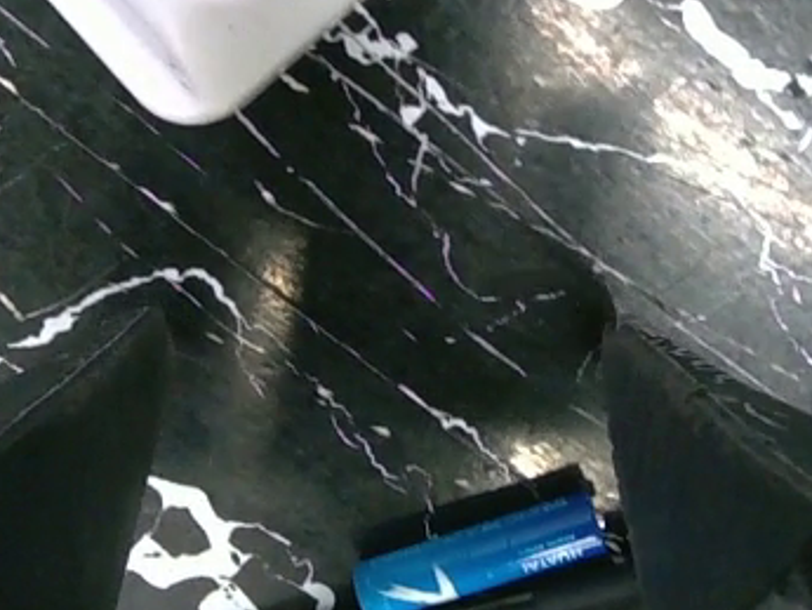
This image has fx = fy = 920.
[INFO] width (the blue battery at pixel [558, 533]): 0.4 in
